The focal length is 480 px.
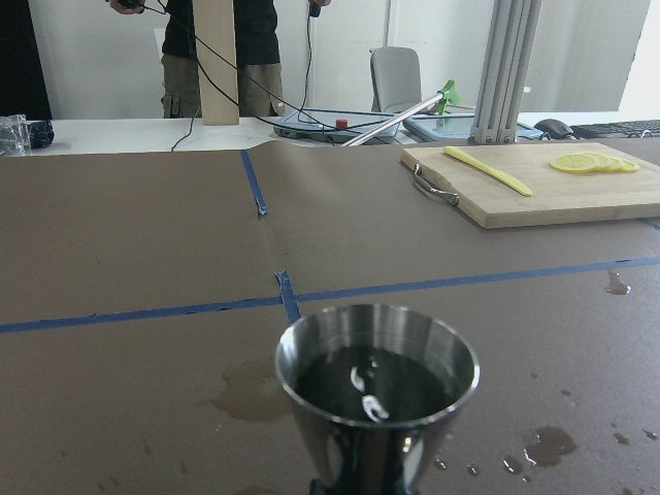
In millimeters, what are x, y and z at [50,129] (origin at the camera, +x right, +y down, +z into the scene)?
(-594, -256, 1014)

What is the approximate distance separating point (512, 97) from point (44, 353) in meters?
0.691

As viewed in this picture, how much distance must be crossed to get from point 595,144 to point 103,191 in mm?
698

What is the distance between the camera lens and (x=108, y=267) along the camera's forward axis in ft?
1.280

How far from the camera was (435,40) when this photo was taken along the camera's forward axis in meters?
2.606

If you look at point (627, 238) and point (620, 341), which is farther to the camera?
point (627, 238)

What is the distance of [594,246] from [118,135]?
1042mm

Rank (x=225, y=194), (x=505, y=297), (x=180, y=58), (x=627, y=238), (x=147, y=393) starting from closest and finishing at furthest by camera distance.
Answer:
(x=147, y=393) → (x=505, y=297) → (x=627, y=238) → (x=225, y=194) → (x=180, y=58)

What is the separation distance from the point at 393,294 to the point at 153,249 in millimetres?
214

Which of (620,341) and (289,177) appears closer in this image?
(620,341)

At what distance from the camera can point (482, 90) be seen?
2.395 ft

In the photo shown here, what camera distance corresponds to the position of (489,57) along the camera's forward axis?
70.6cm

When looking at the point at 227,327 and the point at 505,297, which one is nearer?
the point at 227,327

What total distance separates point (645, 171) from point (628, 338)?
1.269 ft

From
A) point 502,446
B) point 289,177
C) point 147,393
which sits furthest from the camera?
point 289,177

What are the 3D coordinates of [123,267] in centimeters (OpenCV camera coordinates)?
(-16.9, 1.4, 39.1)

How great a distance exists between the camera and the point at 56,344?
0.994ft

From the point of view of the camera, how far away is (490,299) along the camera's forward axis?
368 millimetres

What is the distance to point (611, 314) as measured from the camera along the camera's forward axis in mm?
355

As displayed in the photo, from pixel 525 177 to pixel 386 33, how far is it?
2.202 metres

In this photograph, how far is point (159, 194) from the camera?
1.756 feet

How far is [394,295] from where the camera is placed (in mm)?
367

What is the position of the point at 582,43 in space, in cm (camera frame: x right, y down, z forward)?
(125.7, -103.1, 238.5)
